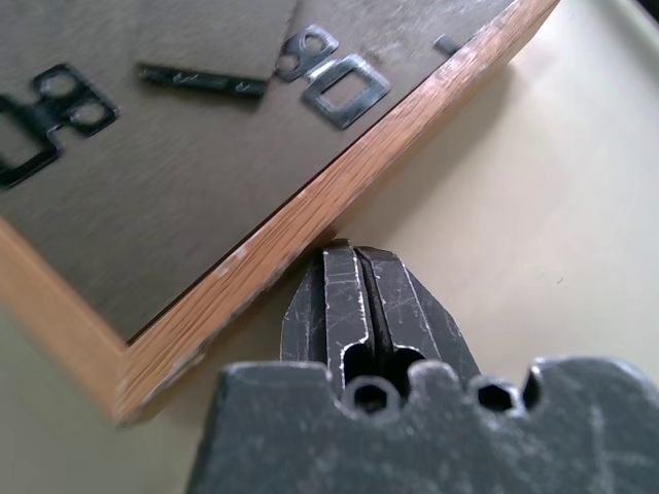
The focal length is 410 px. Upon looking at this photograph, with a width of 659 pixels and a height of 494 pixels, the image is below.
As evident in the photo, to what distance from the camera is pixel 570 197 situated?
0.456ft

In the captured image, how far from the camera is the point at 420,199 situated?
0.129m

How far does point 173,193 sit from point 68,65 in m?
0.039

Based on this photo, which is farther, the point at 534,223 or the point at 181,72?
the point at 534,223

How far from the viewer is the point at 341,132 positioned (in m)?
0.095

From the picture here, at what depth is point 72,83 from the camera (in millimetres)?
87

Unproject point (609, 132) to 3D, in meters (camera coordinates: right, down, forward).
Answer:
(0.110, -0.044, 0.155)

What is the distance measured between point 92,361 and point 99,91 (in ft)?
0.189

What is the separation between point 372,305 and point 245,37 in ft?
0.242

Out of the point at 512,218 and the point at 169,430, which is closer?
the point at 169,430

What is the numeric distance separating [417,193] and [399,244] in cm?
1.9

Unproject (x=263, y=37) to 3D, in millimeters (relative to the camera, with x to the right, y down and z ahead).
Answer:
(-15, -53, 101)

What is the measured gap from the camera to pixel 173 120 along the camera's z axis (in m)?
0.088

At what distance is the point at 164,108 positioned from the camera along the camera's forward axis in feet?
0.292

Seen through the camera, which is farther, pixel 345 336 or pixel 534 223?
pixel 534 223

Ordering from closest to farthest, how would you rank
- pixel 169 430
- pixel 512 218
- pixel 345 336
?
1. pixel 345 336
2. pixel 169 430
3. pixel 512 218

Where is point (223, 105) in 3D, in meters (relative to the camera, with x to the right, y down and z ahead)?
(-0.023, -0.032, 0.093)

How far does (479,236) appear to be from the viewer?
12.7 cm

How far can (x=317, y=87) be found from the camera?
0.324ft

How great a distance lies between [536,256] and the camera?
12.7 centimetres

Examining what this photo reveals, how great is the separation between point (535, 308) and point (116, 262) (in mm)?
112

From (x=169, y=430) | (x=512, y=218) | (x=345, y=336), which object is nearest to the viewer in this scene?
(x=345, y=336)

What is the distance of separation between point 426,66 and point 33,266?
101mm
